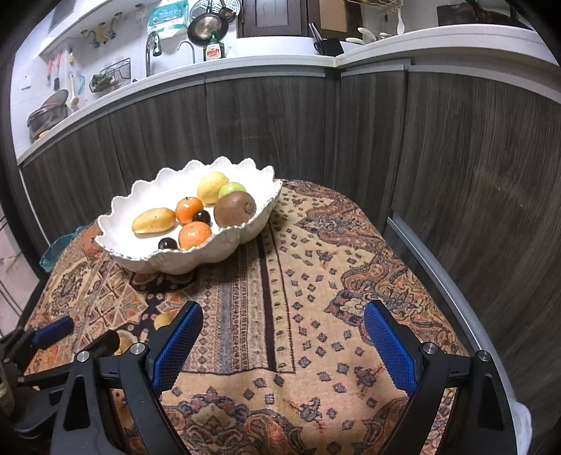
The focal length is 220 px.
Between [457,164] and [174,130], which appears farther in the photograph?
[174,130]

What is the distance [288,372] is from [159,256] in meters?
0.154

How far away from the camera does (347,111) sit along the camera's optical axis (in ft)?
1.938

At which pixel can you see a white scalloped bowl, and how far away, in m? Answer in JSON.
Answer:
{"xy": [145, 195], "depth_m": 0.350}

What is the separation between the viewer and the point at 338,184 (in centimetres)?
78.4

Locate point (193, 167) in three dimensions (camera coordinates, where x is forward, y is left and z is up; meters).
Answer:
(0.403, 0.173, 0.122)

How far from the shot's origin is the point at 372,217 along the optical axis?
538mm

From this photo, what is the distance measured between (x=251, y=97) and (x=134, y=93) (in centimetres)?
43.1

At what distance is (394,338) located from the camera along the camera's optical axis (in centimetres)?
7.1

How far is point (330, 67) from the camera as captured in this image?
58.2 centimetres

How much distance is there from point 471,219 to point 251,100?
68.1 cm

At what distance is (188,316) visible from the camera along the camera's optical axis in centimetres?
9.0

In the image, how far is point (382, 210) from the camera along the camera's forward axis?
0.485 meters

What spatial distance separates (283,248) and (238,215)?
7.2 centimetres

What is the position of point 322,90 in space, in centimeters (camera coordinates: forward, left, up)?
(62.9, -14.1, 46.8)

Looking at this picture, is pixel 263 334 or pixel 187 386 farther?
pixel 263 334

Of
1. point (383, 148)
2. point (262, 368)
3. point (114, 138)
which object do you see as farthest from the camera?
point (114, 138)

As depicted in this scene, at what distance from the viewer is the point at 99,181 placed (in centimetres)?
68.4
